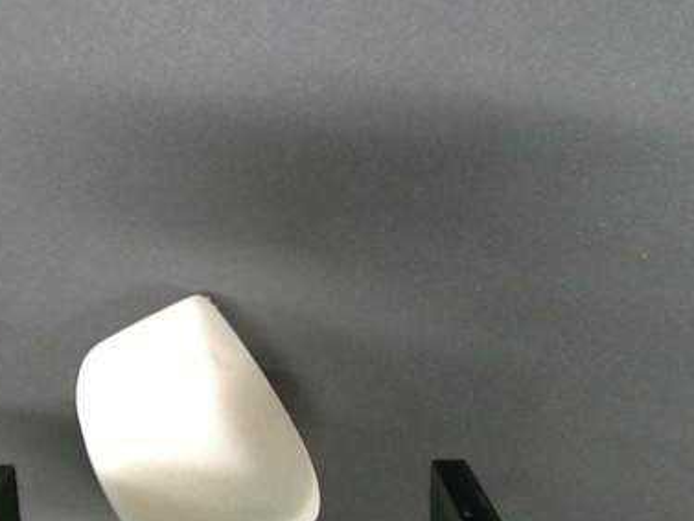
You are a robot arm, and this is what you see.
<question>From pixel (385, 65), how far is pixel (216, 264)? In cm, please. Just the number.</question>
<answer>6.0</answer>
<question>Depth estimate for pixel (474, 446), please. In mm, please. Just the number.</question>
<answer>191</answer>
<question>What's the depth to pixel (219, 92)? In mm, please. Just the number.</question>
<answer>156</answer>
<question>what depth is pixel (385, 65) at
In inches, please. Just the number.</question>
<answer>6.2</answer>
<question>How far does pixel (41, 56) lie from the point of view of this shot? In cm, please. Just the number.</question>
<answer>15.0</answer>
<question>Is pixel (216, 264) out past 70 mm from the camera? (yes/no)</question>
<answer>Yes.</answer>
